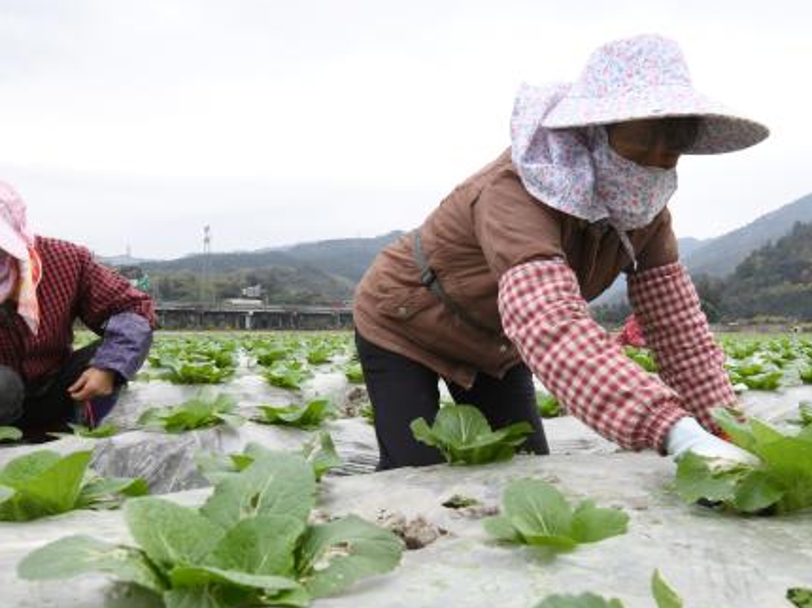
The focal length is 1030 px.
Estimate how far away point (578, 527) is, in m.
1.153
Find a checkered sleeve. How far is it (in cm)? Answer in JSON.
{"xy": [582, 357], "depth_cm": 145.2}
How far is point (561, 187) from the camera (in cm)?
162.2
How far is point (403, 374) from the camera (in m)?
2.163
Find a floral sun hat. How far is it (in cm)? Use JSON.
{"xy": [601, 102], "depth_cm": 158.8}
